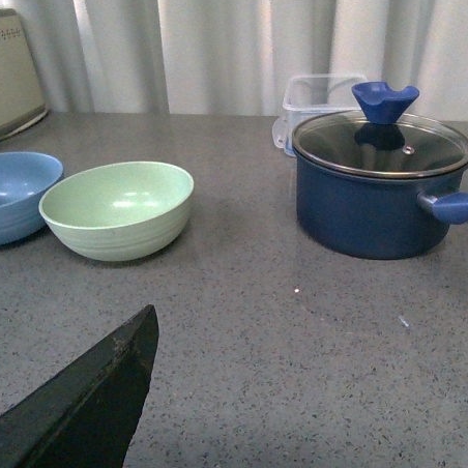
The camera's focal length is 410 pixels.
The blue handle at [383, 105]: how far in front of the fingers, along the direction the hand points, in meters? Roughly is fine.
0.29
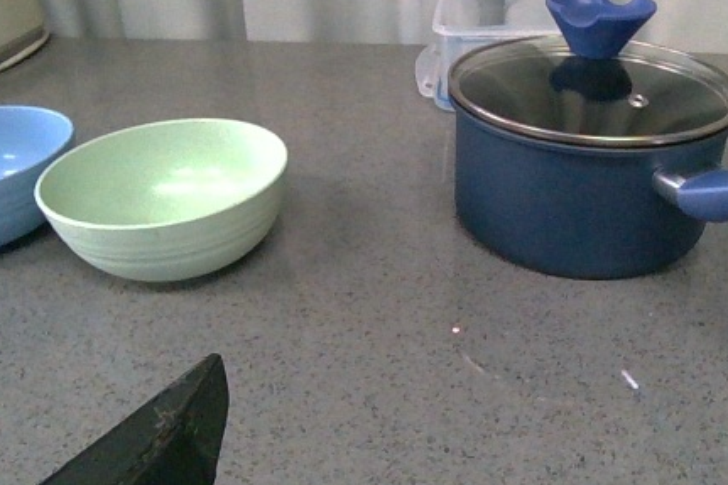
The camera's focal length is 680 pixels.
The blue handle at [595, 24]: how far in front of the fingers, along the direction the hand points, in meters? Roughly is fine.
0.29
